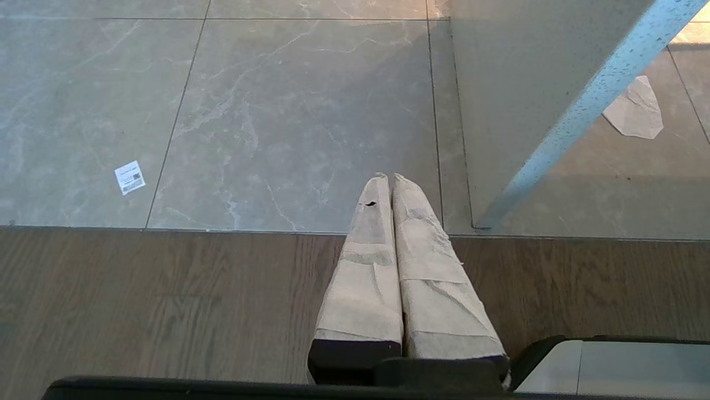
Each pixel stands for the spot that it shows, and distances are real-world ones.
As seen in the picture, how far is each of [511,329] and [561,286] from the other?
13.4cm

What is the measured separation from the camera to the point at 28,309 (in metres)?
0.69

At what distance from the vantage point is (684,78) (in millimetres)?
880

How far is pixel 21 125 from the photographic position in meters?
0.85

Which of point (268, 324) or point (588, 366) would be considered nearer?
point (588, 366)

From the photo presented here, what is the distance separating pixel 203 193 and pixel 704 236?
3.403ft

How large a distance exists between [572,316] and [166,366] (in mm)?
749

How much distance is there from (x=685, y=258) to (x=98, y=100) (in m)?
1.35

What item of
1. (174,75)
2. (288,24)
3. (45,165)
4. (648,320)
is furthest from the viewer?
(288,24)

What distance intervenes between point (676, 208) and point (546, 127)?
548 mm

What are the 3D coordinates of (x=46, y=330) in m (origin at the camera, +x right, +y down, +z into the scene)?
(-0.573, 0.229, 0.672)

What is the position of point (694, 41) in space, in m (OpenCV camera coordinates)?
(0.885, -0.430, 0.927)

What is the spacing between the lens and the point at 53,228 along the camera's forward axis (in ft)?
2.46

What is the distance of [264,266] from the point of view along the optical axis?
710 mm

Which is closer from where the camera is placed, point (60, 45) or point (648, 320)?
point (648, 320)

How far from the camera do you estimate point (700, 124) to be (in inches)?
32.47

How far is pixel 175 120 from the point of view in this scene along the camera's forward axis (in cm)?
85.4

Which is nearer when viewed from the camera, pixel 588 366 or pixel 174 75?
pixel 588 366

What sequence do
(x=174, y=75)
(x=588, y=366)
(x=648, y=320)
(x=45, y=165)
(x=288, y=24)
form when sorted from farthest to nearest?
(x=288, y=24) → (x=174, y=75) → (x=45, y=165) → (x=648, y=320) → (x=588, y=366)

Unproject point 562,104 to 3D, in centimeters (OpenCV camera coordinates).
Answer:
(23.4, -11.5, 40.1)

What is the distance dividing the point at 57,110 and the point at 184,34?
363mm

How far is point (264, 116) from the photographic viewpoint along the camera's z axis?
85.5 cm

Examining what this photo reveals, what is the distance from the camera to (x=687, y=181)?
0.77 m
